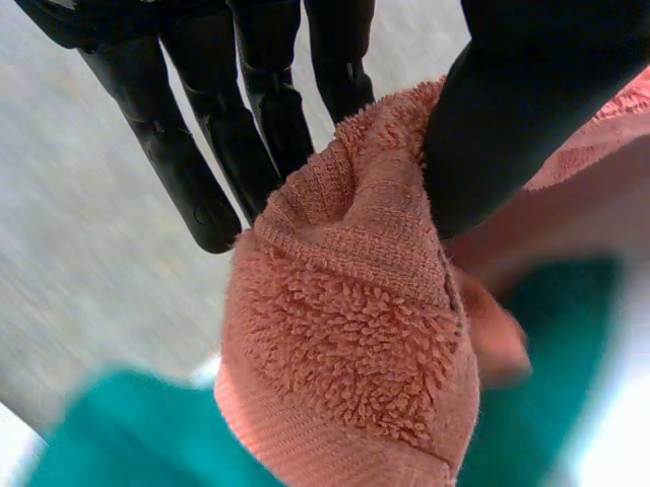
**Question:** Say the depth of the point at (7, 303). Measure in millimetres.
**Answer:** 506 millimetres.

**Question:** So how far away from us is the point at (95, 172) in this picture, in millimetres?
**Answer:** 506 millimetres.

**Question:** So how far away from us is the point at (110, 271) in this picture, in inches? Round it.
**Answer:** 21 inches.

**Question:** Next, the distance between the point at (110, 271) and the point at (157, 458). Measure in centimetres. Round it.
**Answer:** 38 centimetres.

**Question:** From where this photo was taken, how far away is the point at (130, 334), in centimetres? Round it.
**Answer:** 55 centimetres.

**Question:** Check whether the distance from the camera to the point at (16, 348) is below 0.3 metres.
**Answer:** No.

